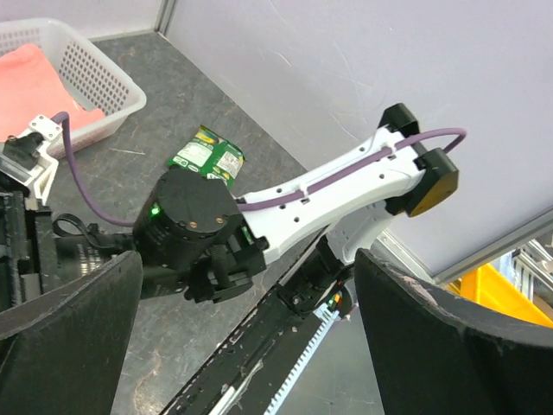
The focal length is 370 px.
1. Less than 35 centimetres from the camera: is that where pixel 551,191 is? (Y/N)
N.
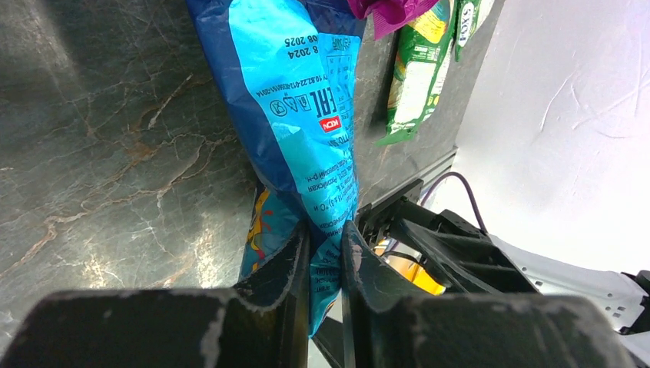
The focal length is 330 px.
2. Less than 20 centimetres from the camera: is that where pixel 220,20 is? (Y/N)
Y.
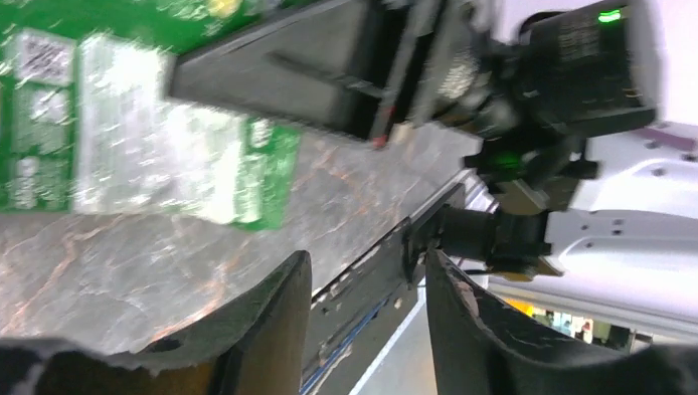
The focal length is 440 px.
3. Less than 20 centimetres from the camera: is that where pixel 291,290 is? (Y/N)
Y.
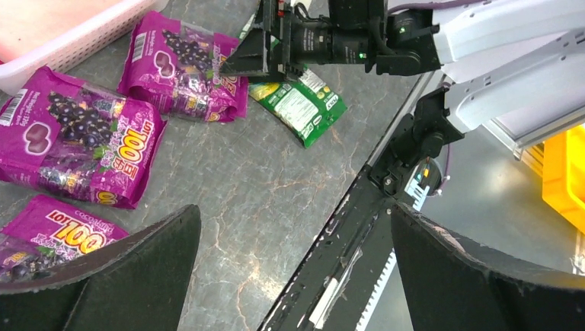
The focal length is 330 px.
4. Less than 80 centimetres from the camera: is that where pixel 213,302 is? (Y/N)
Y.
